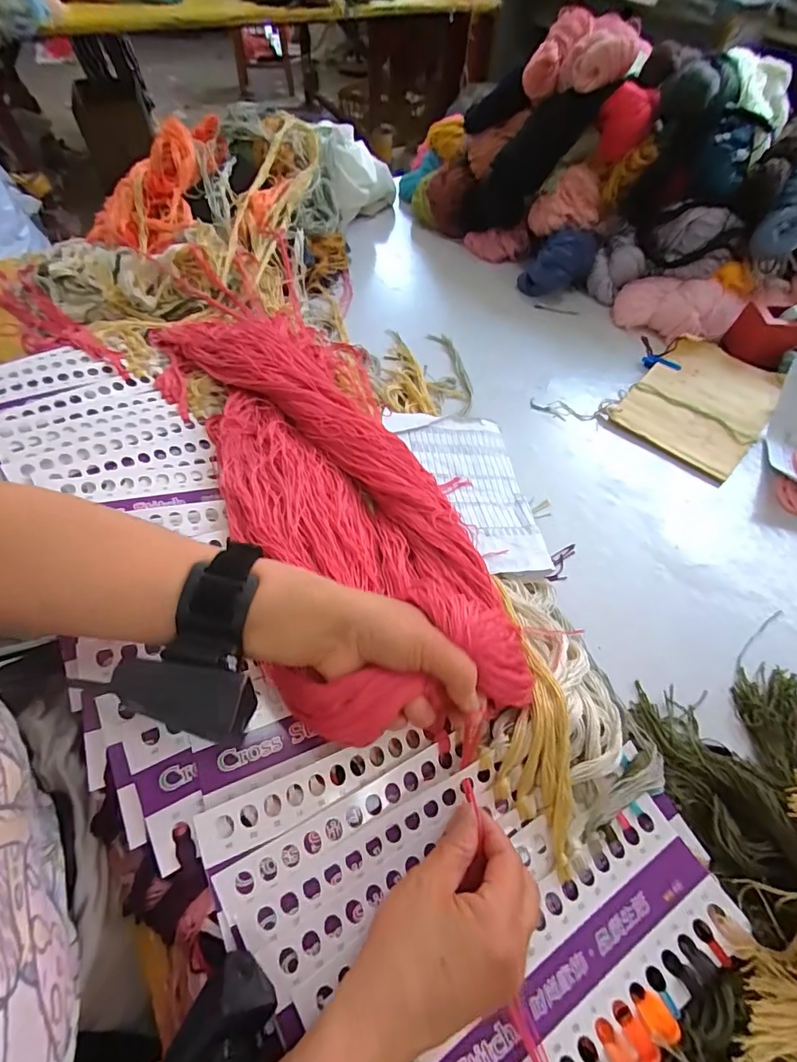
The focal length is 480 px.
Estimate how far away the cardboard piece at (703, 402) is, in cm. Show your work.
Edges: (645, 373), (761, 437)
Actual size ≈ 16.4 cm
Apparent size = √((761 - 645)² + (437 - 373)²) = 132 px
Depth = focal length · actual size / apparent size = 480 · 16.4 / 132 = 59.6 cm
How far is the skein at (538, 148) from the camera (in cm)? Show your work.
Edges: (463, 230), (619, 85)
Actual size ≈ 32.4 cm
Apparent size = √((619 - 463)² + (230 - 85)²) = 213 px
Depth = focal length · actual size / apparent size = 480 · 32.4 / 213 = 73.0 cm
